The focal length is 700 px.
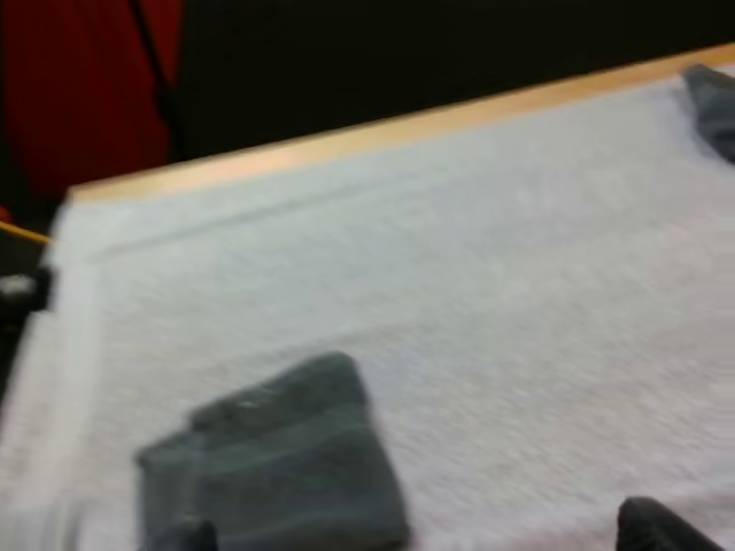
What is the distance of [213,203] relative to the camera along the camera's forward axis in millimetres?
725

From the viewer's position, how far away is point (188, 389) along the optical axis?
528 mm

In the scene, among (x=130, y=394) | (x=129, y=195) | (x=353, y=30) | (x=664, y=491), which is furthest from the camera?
(x=353, y=30)

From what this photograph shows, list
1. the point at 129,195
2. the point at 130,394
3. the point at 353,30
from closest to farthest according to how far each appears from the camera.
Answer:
the point at 130,394, the point at 129,195, the point at 353,30

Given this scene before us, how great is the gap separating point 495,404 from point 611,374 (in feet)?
0.268

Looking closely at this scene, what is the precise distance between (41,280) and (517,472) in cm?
48.6

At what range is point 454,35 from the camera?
102.3 centimetres

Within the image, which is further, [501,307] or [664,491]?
[501,307]

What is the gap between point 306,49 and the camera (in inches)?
43.85

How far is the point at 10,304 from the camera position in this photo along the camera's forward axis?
2.107ft

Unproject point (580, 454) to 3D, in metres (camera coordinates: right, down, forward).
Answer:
(0.122, 0.103, 0.434)

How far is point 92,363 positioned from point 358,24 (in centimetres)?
71.1

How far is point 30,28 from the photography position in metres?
1.159

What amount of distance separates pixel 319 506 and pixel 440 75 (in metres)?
0.754

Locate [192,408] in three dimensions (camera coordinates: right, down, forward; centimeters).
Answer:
(-14.0, 8.8, 51.4)

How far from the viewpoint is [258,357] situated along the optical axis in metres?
0.542

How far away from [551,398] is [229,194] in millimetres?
417

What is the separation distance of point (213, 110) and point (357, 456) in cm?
88.8

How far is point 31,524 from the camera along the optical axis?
1.510ft

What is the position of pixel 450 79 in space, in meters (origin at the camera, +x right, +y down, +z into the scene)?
(0.098, -0.303, 1.022)

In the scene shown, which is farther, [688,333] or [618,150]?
[618,150]

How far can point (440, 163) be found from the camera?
717 mm
